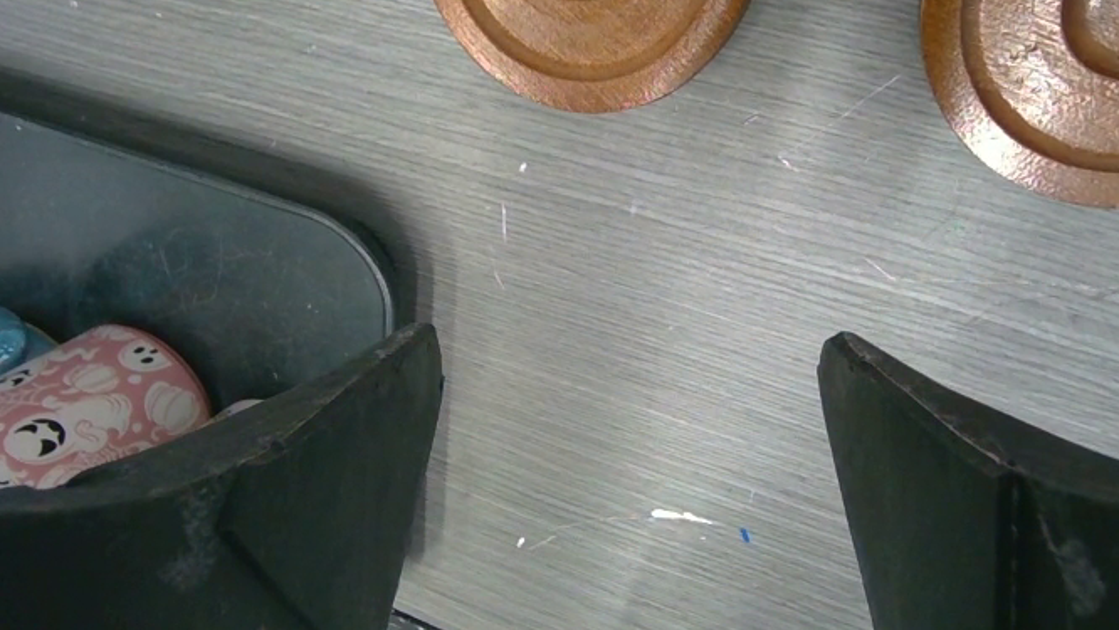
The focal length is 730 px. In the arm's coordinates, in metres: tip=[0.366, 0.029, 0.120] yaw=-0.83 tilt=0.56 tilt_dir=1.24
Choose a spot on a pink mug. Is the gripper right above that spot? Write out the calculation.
Pink mug: at (105, 397)
Going straight down, the gripper lands at: (726, 190)
Gap right in the picture ≈ -0.280 m
Gap up in the picture ≈ -0.114 m
Picture right, in the arm's axes = (cos(yaw), sin(yaw)) = (cos(-0.83), sin(-0.83)) = (0.675, -0.738)
Picture up, in the arm's axes = (-sin(yaw), cos(yaw)) = (0.738, 0.675)
Move = gap right × picture right + gap up × picture up = -0.280 × (0.675, -0.738) + (-0.114) × (0.738, 0.675) = (-0.273, 0.130) m
New position = tip + move = (0.366, 0.029) + (-0.273, 0.130) = (0.093, 0.159) m
Length of the move = √((-0.273)² + 0.130²) = 0.302 m
Lined up (within 0.02 m)? 0.302 ≥ 0.02, so no
